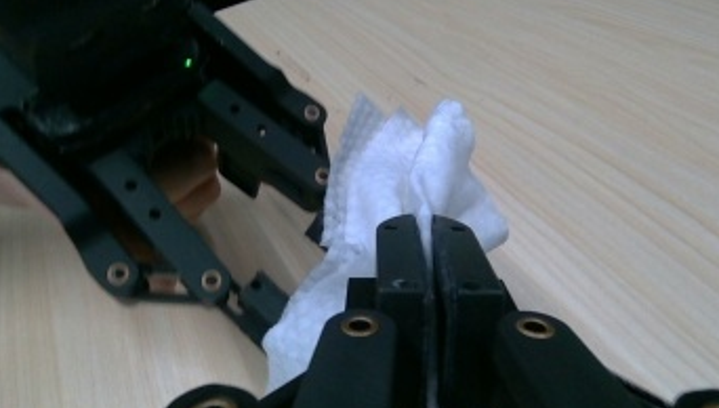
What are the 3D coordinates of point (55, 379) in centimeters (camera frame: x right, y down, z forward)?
(-12.2, 7.1, 18.5)

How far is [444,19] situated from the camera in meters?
0.366

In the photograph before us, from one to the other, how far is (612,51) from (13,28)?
32.5 cm

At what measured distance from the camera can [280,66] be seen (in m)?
0.346

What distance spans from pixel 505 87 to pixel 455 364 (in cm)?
25.3

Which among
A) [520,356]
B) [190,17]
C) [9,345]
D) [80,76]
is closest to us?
[520,356]

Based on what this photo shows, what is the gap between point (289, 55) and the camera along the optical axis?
355mm

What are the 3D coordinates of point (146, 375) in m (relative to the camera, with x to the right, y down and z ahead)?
(-0.084, 0.068, 0.181)

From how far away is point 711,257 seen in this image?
0.184m

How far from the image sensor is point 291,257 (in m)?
0.214

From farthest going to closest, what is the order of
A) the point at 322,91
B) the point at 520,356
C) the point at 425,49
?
the point at 425,49
the point at 322,91
the point at 520,356

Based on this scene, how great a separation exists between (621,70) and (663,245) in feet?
0.476

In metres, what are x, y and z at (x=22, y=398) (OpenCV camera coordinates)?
(-0.133, 0.077, 0.181)

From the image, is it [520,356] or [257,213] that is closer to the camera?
[520,356]

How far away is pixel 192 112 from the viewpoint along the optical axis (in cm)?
14.9

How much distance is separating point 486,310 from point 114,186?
0.108m

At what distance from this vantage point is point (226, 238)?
228 mm

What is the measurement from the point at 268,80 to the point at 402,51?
208mm

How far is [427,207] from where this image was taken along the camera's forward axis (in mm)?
103

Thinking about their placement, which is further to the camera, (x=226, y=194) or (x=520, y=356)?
(x=226, y=194)

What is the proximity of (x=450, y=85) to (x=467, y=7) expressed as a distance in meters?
0.119

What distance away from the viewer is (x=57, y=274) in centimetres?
22.5

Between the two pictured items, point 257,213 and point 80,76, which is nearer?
point 80,76
